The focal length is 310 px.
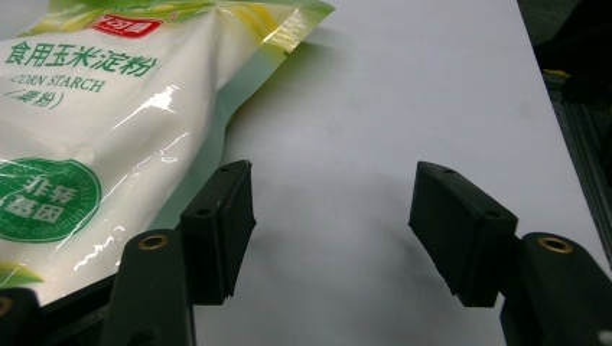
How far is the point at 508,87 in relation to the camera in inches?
6.17

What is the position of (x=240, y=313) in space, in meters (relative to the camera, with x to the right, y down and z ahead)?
(-0.020, 0.044, 0.098)

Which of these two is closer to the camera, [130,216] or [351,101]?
[130,216]

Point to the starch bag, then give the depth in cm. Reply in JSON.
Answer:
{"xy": [93, 130], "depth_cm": 9.2}

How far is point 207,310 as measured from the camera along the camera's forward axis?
97 millimetres

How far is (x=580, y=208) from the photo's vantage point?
0.120 metres

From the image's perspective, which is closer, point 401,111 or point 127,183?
point 127,183

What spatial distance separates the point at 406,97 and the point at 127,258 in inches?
5.27

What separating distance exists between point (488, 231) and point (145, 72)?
0.111 meters

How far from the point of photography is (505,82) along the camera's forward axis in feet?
0.520

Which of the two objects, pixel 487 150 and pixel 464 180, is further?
pixel 487 150

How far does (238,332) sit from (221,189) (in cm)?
4.8

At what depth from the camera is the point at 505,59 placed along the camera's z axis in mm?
168

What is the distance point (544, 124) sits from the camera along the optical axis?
0.470ft

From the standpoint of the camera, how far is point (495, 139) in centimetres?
13.8

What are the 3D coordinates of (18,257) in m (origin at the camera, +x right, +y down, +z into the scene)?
(-0.072, 0.021, 0.078)

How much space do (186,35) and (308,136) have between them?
6.1cm

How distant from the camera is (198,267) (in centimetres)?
6.9
